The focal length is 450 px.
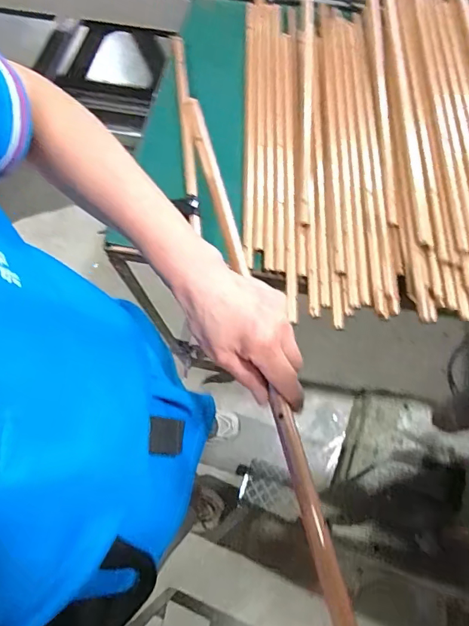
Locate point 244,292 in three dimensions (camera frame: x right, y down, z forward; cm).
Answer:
(0.9, -1.8, 37.3)

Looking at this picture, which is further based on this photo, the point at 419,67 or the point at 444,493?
the point at 444,493

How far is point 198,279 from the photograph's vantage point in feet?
1.222

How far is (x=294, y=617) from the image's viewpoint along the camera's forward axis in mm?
1086

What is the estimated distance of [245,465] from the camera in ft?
4.180

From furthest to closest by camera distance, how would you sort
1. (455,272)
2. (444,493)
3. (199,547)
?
(199,547) > (444,493) > (455,272)

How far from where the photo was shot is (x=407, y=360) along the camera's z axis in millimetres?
1404

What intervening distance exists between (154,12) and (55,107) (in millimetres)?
878

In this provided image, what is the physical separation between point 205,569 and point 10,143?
1.156 metres

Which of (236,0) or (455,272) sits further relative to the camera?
(236,0)

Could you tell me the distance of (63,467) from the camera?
261 millimetres

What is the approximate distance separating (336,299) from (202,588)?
0.915 m

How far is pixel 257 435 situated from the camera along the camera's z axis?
1.297 metres

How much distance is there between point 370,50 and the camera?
32.84 inches

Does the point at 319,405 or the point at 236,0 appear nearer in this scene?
the point at 236,0

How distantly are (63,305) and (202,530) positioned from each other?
1.097m

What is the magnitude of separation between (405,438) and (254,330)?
0.990 m

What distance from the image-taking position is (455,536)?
99.3 cm

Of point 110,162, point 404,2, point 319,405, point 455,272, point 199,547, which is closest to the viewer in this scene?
point 110,162

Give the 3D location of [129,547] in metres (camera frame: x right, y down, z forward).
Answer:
(-0.083, 0.187, 0.373)

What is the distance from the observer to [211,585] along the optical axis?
1160 mm

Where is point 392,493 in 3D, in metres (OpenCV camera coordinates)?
(0.380, 0.428, 1.069)

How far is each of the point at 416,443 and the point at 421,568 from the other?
0.285 metres
